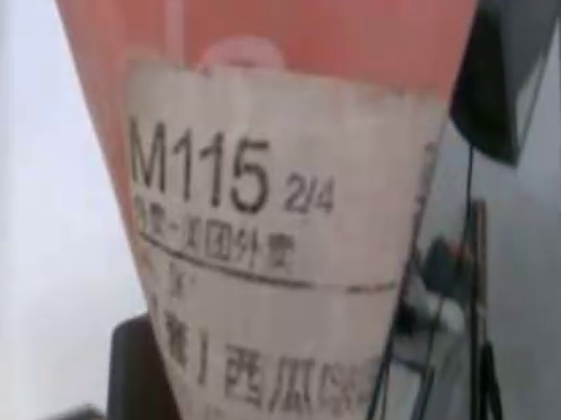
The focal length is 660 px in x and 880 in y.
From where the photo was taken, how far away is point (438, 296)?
2118mm

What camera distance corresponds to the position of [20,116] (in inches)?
26.03

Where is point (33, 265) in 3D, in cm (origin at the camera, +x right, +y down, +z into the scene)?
(-25.5, 4.1, 64.8)

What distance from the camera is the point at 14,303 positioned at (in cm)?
65.5

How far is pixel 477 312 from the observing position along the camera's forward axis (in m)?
2.295

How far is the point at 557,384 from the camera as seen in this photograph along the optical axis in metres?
2.395

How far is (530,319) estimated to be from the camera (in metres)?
2.430

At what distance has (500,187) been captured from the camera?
2.478m

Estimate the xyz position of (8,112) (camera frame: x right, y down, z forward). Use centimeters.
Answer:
(-28.6, -7.9, 66.7)

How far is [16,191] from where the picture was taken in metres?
0.658

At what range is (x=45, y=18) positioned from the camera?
25.80 inches
